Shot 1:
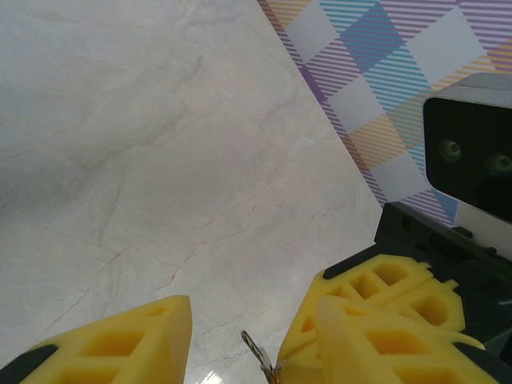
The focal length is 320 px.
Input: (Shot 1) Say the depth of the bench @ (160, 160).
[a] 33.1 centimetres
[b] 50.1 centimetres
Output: a
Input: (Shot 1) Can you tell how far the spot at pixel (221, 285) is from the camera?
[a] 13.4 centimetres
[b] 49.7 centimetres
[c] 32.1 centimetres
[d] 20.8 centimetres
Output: c
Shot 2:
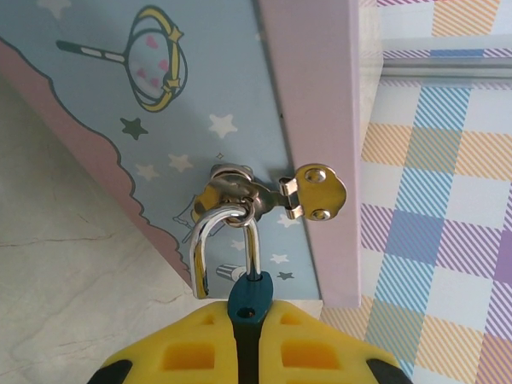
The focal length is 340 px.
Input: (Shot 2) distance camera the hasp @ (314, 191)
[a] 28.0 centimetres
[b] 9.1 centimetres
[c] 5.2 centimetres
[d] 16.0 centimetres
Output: b
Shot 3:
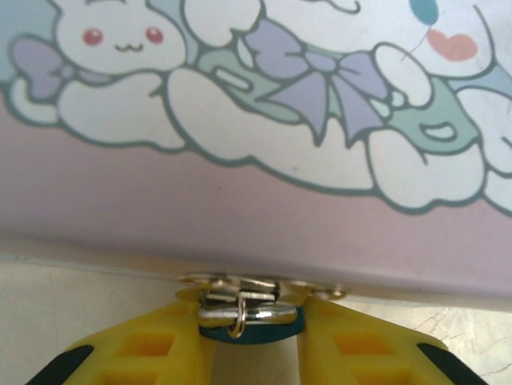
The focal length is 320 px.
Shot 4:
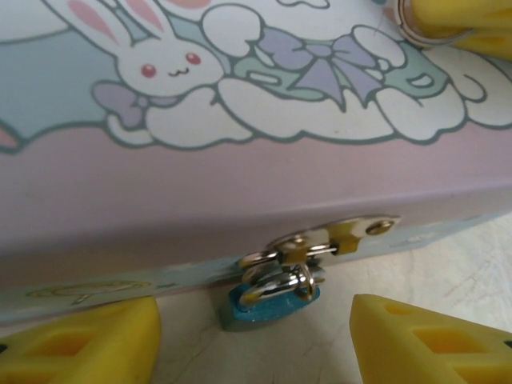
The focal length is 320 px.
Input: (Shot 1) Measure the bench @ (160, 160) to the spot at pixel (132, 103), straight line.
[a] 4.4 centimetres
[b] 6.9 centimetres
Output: b
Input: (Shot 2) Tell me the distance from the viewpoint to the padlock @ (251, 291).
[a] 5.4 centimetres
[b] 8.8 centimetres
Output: b
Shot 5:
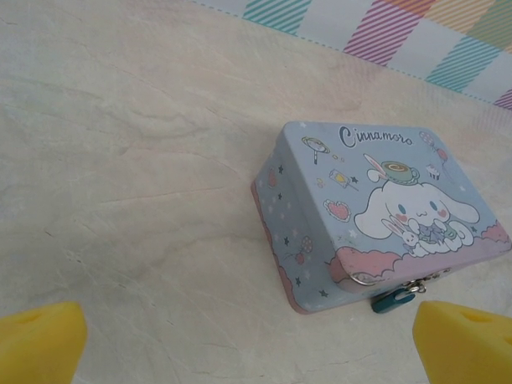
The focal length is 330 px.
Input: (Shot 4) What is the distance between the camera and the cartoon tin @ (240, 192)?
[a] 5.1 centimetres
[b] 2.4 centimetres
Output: a
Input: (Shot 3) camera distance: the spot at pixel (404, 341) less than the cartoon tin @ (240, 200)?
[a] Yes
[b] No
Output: b
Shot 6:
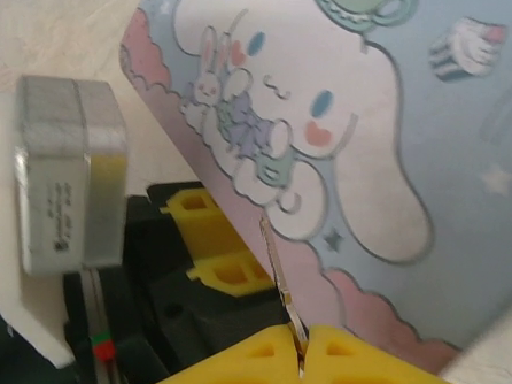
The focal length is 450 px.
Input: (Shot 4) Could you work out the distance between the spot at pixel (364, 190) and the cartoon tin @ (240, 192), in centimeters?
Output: 2.2 centimetres.
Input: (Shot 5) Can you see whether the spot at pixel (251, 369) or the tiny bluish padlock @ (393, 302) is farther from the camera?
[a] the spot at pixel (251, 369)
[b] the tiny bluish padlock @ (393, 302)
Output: b
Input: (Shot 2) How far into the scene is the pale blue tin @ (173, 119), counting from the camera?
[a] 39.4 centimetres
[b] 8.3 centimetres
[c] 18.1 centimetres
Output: b
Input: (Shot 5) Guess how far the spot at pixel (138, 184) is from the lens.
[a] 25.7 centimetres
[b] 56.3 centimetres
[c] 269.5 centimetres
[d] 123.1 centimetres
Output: a
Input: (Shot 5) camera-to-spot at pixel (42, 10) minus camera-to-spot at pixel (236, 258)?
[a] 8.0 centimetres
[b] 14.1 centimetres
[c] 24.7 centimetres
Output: a
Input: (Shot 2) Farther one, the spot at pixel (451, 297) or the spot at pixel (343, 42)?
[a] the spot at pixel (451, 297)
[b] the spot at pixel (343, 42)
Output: a
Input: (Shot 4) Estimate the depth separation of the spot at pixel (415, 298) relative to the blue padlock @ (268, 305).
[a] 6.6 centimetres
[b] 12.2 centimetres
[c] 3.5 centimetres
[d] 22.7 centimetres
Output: c
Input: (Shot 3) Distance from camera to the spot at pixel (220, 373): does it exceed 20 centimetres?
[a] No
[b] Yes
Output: a
